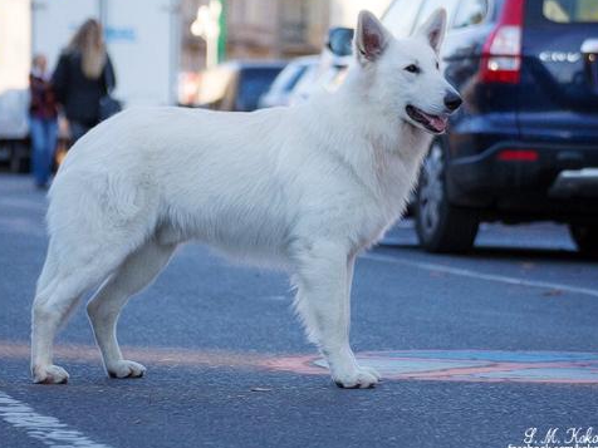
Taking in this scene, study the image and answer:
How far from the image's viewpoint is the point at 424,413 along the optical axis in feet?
20.6

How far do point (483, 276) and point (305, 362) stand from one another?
173 inches

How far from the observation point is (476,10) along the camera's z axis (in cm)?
1290

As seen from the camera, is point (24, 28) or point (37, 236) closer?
point (37, 236)

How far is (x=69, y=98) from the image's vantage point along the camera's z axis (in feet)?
73.3

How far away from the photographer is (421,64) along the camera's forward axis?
7228mm

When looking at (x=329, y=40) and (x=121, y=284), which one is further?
(x=329, y=40)

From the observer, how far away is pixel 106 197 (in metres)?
7.00

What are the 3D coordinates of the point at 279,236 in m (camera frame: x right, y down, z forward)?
(-0.07, 0.05, 7.17)

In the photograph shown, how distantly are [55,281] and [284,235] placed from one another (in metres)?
0.85

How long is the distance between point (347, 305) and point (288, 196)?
0.46 metres

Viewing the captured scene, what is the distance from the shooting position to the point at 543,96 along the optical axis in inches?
488

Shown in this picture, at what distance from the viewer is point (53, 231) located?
7064 mm

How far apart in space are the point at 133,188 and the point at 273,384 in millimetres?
870

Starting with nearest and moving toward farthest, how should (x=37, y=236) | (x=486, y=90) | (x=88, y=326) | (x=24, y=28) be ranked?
(x=88, y=326), (x=486, y=90), (x=37, y=236), (x=24, y=28)

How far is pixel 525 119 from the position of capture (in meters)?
12.4

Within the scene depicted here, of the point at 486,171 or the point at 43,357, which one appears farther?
the point at 486,171

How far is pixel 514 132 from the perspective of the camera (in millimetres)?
12422

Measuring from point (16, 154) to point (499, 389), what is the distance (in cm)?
3048

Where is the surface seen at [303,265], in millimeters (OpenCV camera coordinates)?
(16, 149, 6993)

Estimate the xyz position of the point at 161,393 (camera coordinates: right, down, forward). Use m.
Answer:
(-0.47, 0.58, 6.68)

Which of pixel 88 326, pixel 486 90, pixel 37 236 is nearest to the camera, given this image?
pixel 88 326

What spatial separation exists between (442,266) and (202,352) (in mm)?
4846
